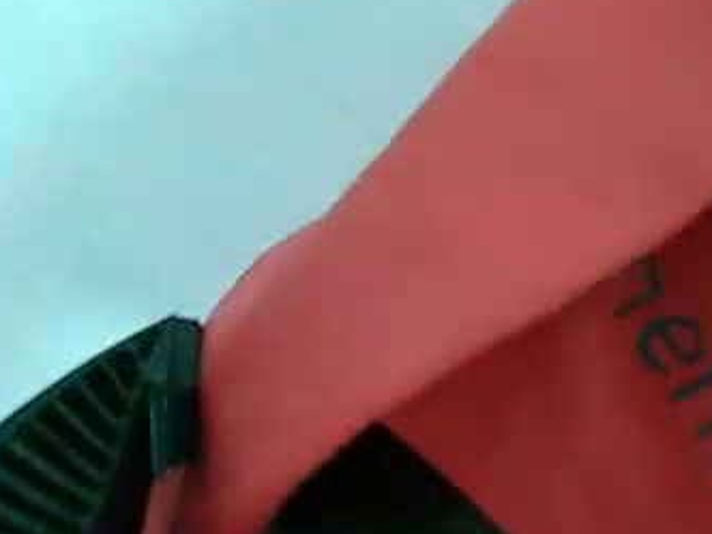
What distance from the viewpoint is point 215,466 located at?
0.112 meters

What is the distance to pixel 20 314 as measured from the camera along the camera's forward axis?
0.233m

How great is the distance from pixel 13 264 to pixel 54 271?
0.036ft

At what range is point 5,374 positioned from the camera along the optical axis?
23.6 centimetres

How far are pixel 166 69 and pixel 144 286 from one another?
0.169 ft

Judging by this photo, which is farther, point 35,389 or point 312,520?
point 35,389

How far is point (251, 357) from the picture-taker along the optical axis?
11.9cm

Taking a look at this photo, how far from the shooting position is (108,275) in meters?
0.229

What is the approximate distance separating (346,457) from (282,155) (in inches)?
4.78

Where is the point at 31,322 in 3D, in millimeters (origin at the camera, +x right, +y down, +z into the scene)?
(-80, 14, 233)

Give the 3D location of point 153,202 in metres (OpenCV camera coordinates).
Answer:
(-0.048, -0.015, 0.225)

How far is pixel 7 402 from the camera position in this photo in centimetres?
23.6

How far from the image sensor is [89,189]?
0.745 ft

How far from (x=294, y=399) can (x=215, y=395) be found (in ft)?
0.044

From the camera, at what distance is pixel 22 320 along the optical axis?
0.233m

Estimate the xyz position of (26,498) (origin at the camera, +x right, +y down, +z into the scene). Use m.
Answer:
(-0.032, 0.023, 0.094)

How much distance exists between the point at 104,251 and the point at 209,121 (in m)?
0.041

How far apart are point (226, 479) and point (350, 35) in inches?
5.13

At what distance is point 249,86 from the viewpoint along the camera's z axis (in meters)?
0.219
